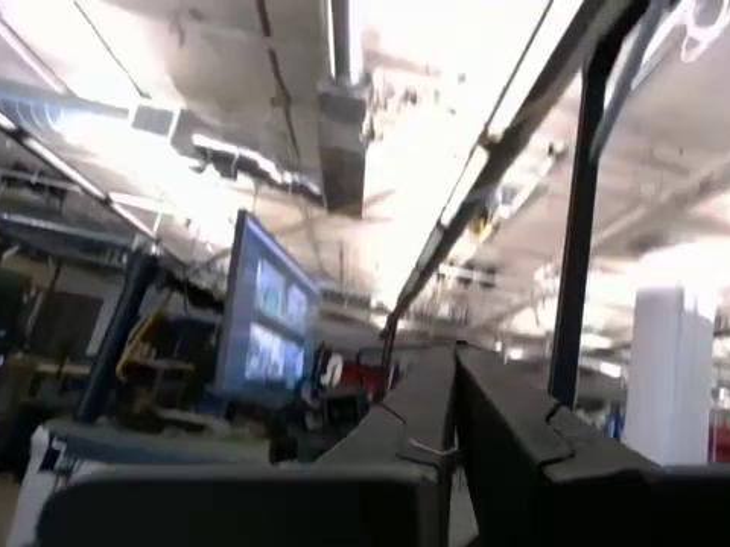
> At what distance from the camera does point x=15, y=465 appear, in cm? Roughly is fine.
379 centimeters, roughly.
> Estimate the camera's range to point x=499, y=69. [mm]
It's roughly 2339 millimeters from the lens.
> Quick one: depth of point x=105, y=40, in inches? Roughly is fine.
Its depth is about 118 inches.
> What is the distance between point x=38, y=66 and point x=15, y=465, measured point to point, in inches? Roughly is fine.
It's about 111 inches.
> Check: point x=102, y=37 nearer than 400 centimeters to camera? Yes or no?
yes
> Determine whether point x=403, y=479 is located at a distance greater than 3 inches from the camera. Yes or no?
no
